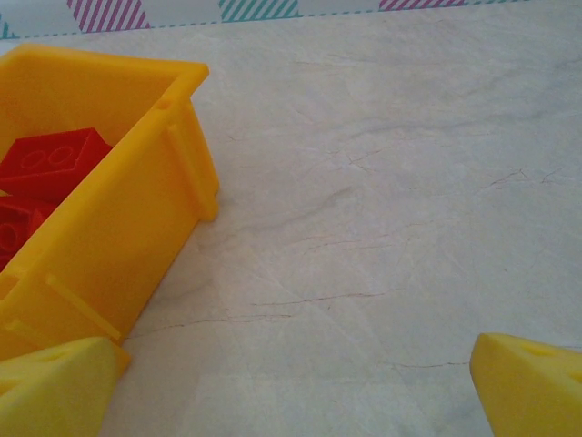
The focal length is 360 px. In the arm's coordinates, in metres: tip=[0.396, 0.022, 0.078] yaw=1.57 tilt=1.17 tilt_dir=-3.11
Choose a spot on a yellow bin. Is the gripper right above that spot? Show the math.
Yellow bin: pixel (82, 279)
Where the gripper would land: (304, 413)
Offset right in the image ≈ -0.075 m
Offset up in the image ≈ 0.033 m
Image right, in the arm's axes = (cos(yaw), sin(yaw)) = (cos(1.57), sin(1.57)) = (0.001, 1.000)
Image up, in the arm's axes = (-sin(yaw), cos(yaw)) = (-1.000, 0.001)
Move = offset right × image right + offset up × image up = -0.075 × (0.001, 1.000) + 0.033 × (-1.000, 0.001) = (-0.033, -0.075) m
New position = tip + move = (0.396, 0.022) + (-0.033, -0.075) = (0.363, -0.053) m
Length of the move = √((-0.033)² + (-0.075)²) = 0.082 m
Lined up (within 0.02 m)? 0.082 ≥ 0.02, so no
